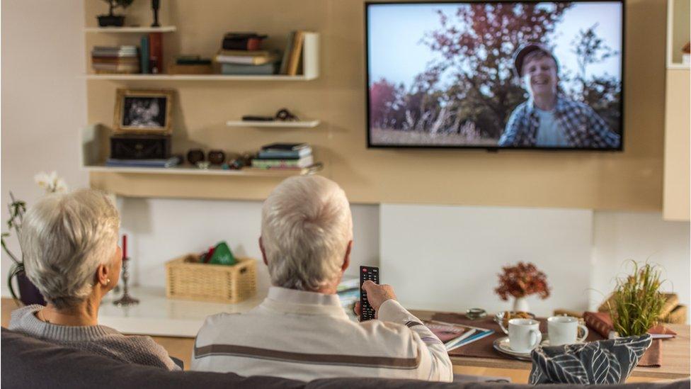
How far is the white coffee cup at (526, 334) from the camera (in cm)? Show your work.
Opposite edges: (524, 318), (524, 353)
Actual size ~ 11.1 cm
Apparent size = 353 - 318 = 35 px
Focal length ~ 890 px
Depth = focal length * actual size / apparent size = 890 * 11.1 / 35 = 282.3 cm
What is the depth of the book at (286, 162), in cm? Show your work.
Opposite edges: (251, 165), (314, 161)
Actual size ~ 33.7 cm
Apparent size = sqrt((314 - 251)**2 + (165 - 161)**2) = 63 px
Depth = focal length * actual size / apparent size = 890 * 33.7 / 63 = 476.1 cm
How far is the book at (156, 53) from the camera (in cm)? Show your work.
Opposite edges: (155, 32), (157, 73)
Actual size ~ 23.2 cm
Apparent size = sqrt((157 - 155)**2 + (73 - 32)**2) = 41 px
Depth = focal length * actual size / apparent size = 890 * 23.2 / 41 = 503.6 cm
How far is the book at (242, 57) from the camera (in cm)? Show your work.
Opposite edges: (215, 57), (276, 57)
Actual size ~ 33.0 cm
Apparent size = 276 - 215 = 61 px
Depth = focal length * actual size / apparent size = 890 * 33.0 / 61 = 481.5 cm
